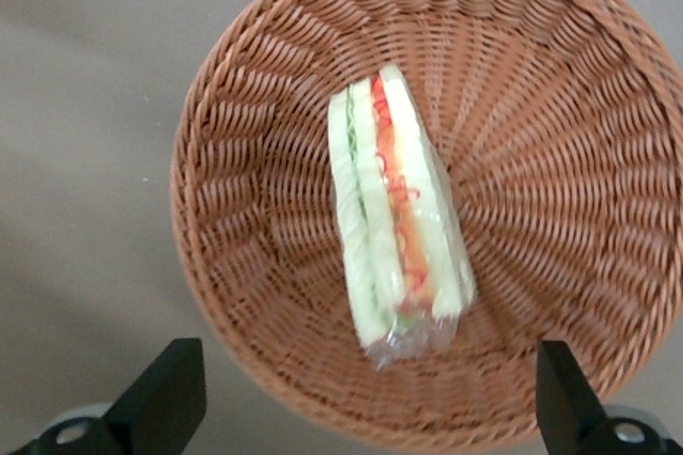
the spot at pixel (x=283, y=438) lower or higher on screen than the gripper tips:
lower
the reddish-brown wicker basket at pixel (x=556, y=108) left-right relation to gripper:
right
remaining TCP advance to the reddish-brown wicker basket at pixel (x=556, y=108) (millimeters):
184
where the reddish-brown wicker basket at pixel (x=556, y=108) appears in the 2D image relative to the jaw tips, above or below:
above
